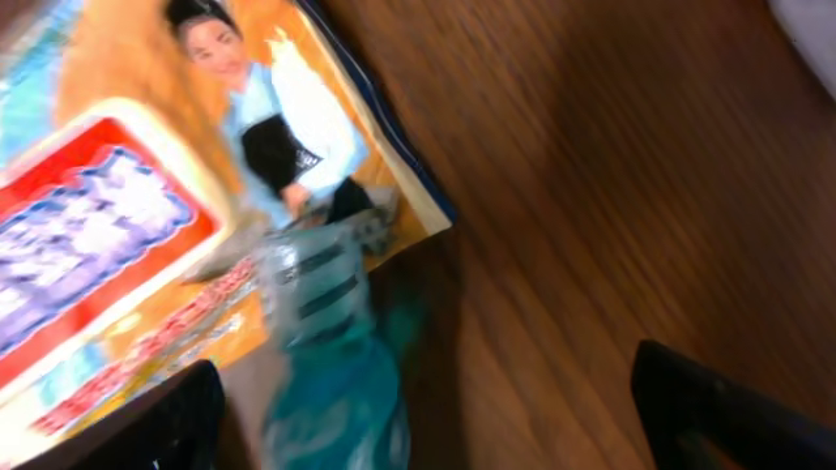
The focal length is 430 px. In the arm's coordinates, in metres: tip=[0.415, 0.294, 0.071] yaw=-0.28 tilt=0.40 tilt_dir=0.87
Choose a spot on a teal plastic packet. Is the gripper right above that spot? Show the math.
Teal plastic packet: pixel (344, 357)
Going straight down, the gripper lands at: (383, 309)
Gap right in the image ~ -0.016 m
Gap up in the image ~ -0.007 m
Image right, in the arm's axes = (cos(yaw), sin(yaw)) = (cos(-0.28), sin(-0.28)) = (0.961, -0.276)
Image up, in the arm's axes = (-sin(yaw), cos(yaw)) = (0.276, 0.961)
Move = gap right * image right + gap up * image up = -0.016 * (0.961, -0.276) + (-0.007) * (0.276, 0.961) = (-0.017, -0.002) m
New position = tip + move = (0.415, 0.294) + (-0.017, -0.002) = (0.398, 0.292) m
Length of the move = sqrt((-0.017)**2 + (-0.002)**2) = 0.017 m
Lined up (within 0.02 m)? 0.017 < 0.02, so yes
